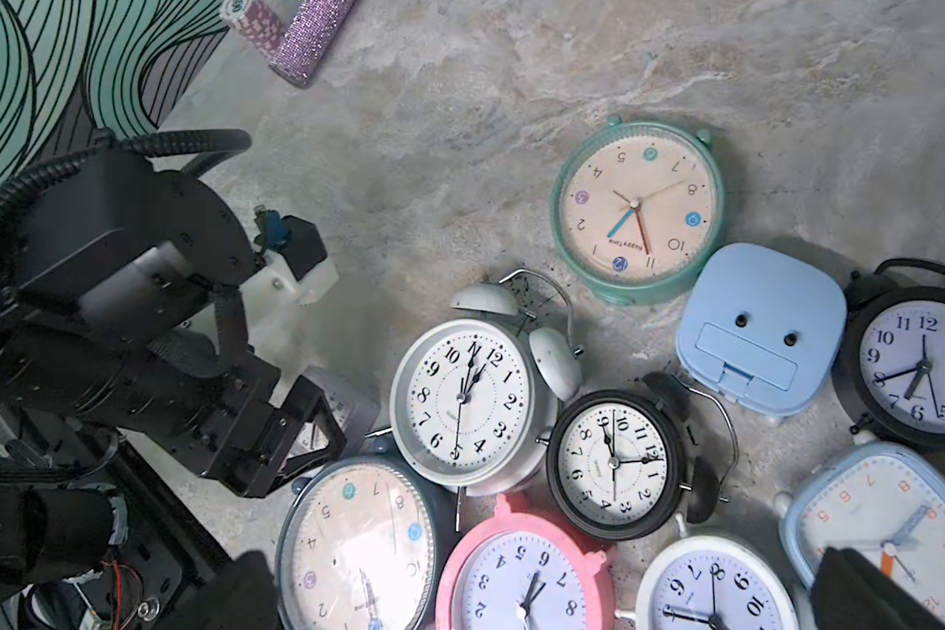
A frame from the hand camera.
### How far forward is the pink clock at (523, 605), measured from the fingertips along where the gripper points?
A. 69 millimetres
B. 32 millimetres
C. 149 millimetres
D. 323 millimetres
C.

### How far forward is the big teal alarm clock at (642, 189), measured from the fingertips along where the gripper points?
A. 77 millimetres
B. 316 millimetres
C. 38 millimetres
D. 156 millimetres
B.

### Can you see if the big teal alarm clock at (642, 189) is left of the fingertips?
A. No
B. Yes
A.

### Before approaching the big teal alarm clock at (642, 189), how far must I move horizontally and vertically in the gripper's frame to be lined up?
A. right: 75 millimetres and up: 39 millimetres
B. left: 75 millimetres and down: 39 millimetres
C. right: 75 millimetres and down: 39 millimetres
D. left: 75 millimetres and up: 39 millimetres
C.

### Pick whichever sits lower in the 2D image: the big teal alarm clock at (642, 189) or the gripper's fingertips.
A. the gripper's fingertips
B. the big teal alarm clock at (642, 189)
A.

